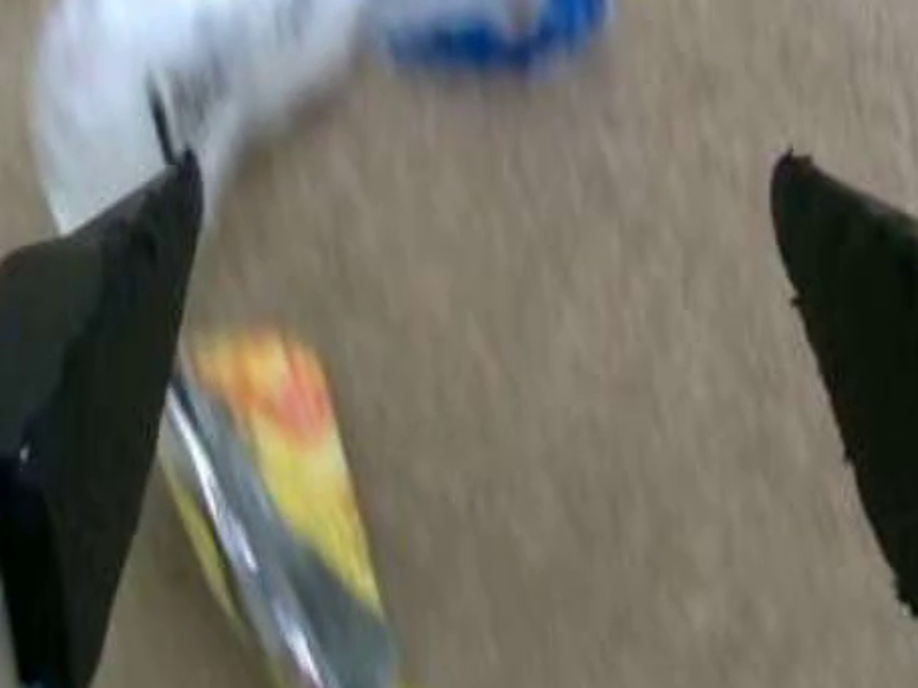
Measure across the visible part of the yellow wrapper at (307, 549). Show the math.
Physical span ≈ 4.2 cm
Edge pixels: (206, 581), (365, 531)
Span in the image = sqrt((365 - 206)^2 + (581 - 531)^2) = 167 px
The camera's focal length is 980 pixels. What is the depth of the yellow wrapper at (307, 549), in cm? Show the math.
Depth = focal length * physical span / span in the image = 980 * 4.2 / 167 = 24.6 cm
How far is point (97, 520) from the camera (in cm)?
9.6
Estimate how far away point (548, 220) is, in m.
0.31
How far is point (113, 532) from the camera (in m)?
0.10
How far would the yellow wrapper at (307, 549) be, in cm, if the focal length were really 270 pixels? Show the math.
Depth = focal length * physical span / span in the image = 270 * 4.2 / 167 = 6.8 cm
